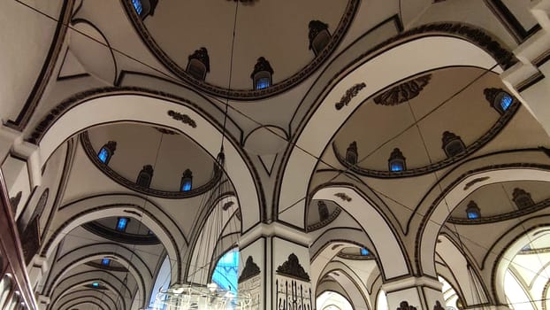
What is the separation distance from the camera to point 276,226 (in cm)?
638

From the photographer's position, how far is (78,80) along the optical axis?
18.4ft

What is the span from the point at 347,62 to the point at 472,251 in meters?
8.28

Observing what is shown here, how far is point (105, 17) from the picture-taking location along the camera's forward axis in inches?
216

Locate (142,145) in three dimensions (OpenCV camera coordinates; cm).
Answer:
(-364, -26, 991)

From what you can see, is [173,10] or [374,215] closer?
[173,10]

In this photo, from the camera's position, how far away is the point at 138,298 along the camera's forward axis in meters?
14.8

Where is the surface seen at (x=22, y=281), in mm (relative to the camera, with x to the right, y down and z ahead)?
(-4270, 2131, 6086)

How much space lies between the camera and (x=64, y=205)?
9141 millimetres

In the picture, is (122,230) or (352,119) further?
(122,230)

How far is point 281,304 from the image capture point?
18.8ft

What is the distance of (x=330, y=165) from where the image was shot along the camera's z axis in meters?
8.16

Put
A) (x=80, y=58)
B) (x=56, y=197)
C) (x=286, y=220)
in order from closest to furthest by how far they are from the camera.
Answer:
(x=80, y=58) → (x=286, y=220) → (x=56, y=197)

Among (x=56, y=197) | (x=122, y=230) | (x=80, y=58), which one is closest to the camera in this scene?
(x=80, y=58)

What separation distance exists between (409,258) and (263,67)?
5.52 metres

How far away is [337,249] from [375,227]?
9.95 feet

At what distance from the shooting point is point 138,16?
19.2ft

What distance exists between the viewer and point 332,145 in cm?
809

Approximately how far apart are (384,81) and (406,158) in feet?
11.9

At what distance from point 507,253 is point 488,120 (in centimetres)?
516

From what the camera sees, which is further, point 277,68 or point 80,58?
point 277,68

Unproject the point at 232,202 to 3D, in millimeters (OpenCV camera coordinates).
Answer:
(-1138, 1255, 9547)

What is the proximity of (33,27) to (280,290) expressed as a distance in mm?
4915
